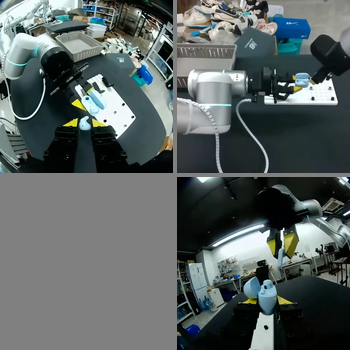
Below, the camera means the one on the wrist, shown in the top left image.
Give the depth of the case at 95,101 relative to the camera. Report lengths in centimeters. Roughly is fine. 16 cm
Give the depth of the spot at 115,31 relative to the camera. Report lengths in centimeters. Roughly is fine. 222 cm
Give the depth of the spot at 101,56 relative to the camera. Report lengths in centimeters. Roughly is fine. 51 cm
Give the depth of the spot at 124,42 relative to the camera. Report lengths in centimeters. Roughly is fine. 97 cm
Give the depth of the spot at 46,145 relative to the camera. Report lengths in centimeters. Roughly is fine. 21 cm
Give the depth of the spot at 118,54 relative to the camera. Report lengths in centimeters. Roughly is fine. 74 cm
